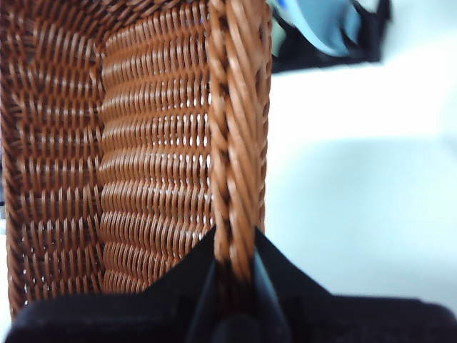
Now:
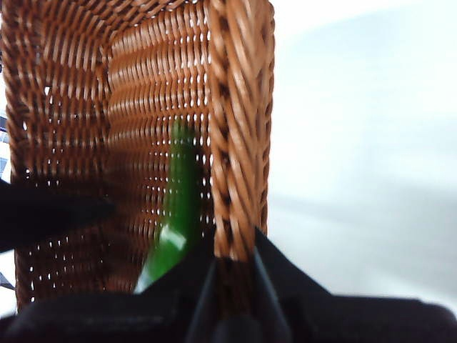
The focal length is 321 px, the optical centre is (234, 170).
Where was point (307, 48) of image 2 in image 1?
hidden
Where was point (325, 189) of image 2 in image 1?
hidden
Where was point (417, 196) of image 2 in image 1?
[283, 232]
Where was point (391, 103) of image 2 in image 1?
[275, 182]
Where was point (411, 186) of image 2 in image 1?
[281, 227]
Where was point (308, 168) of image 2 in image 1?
hidden
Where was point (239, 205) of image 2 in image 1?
moved
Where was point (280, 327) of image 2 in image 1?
on the gripper
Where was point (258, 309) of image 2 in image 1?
on the gripper
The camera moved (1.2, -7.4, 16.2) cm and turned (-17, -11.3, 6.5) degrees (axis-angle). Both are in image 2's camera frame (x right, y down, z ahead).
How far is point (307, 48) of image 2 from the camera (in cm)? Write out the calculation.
Match in image 1: hidden, so can't triangulate
Estimated depth ≈ 34.3 cm
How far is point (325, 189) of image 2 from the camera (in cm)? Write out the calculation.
Match in image 1: hidden, so can't triangulate
Estimated depth ≈ 28.6 cm
